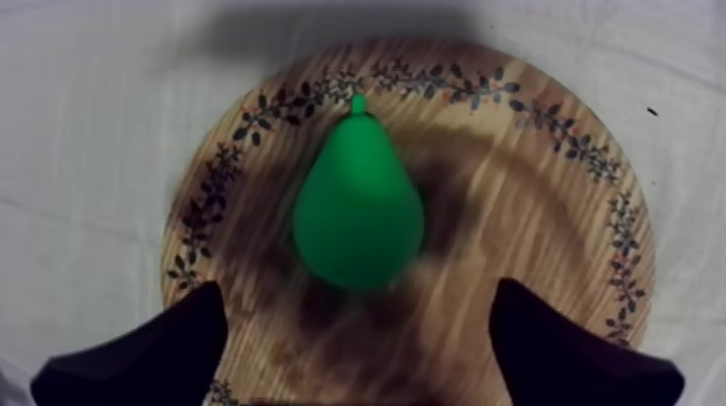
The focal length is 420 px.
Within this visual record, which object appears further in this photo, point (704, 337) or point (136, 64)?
point (704, 337)

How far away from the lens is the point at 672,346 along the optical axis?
0.242m

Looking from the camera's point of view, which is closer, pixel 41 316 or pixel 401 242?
pixel 401 242

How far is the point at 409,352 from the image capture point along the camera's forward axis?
0.800ft

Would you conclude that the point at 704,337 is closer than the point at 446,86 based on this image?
No

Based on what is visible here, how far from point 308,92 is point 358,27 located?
0.147 feet

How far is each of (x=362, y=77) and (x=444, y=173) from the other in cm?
6.7

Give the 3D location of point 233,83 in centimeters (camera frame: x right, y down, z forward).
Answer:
(-7.9, -6.8, 22.0)

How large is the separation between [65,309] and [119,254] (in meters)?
0.083

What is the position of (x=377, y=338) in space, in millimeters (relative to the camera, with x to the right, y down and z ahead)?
(2, 80, 243)

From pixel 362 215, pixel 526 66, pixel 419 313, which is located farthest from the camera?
pixel 419 313

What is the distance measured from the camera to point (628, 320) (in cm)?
22.7

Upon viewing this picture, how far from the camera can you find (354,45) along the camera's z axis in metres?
0.210

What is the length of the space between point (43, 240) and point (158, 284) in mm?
109

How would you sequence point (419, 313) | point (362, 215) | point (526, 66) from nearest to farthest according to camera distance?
1. point (362, 215)
2. point (526, 66)
3. point (419, 313)

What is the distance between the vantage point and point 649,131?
0.713ft

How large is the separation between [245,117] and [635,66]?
232 millimetres

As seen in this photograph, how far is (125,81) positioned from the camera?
0.219 m

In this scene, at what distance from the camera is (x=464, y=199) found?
22.6cm

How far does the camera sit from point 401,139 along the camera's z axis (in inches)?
8.66

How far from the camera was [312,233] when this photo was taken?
0.184 metres

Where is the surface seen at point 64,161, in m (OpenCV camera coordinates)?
(-0.213, -0.030, 0.229)

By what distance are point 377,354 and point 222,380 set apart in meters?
0.105
